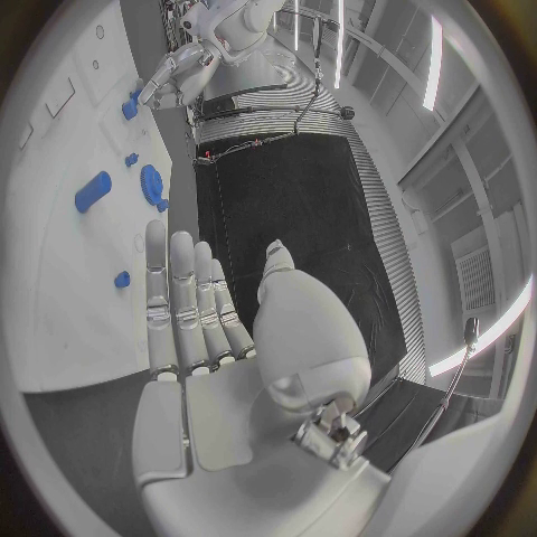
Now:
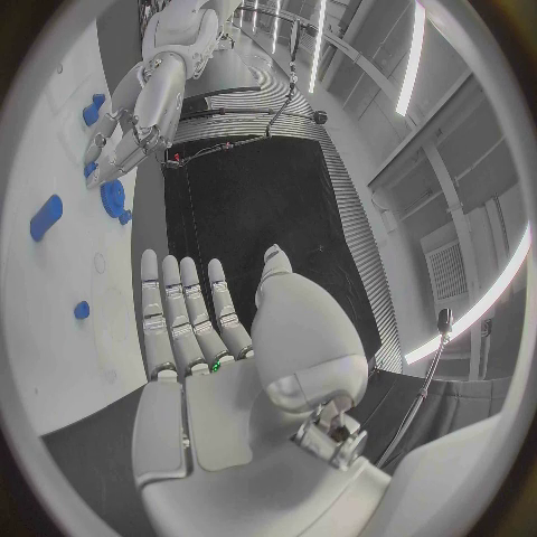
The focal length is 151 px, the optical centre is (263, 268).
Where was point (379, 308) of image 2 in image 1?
[407, 314]
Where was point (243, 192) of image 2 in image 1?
[272, 189]
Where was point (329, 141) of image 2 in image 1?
[357, 137]
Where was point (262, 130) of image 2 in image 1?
[290, 127]
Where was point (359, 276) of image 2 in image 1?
[388, 279]
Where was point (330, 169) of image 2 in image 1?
[359, 166]
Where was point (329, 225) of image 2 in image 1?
[358, 224]
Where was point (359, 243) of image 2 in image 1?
[388, 244]
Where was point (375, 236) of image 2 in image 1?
[404, 238]
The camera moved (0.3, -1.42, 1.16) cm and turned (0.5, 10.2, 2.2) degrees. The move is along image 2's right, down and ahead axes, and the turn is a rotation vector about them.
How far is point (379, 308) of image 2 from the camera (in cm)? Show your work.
Match in image 1: (407, 314)
Lens distortion: too large to triangulate
Estimated depth ≈ 131.9 cm
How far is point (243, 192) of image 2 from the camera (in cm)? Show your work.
Match in image 1: (272, 189)
Lens distortion: too large to triangulate
Estimated depth ≈ 103.9 cm
